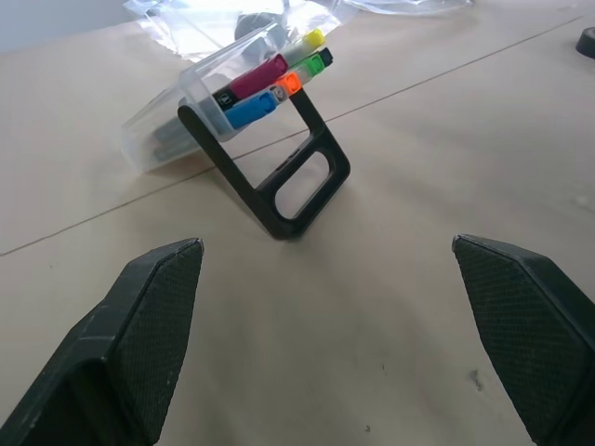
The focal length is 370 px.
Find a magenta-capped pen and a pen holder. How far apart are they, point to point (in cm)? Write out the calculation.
Magenta-capped pen: at (261, 76), depth ≈ 17.6 cm
Pen holder: at (258, 199), depth ≈ 19.8 cm
Gap in the image plane ≈ 5.7 cm
Depth gap = 19.8 - 17.6 = 2.2 cm
Total distance = sqrt(gap in the image plane^2 + depth gap^2) = sqrt(5.7^2 + 2.2^2) = 6.1 cm
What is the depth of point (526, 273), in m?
0.072
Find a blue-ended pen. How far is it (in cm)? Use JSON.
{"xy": [253, 109], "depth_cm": 17.7}
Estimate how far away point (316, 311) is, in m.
0.172
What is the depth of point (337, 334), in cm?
16.2
